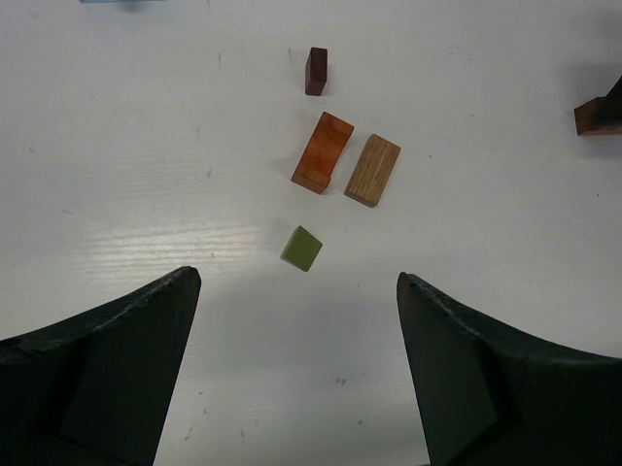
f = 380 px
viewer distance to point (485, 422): 73 mm
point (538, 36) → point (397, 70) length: 168 mm
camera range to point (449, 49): 378 mm
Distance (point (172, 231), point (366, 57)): 241 mm
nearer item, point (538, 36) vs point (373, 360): point (373, 360)
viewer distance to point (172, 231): 318 mm
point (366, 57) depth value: 362 mm
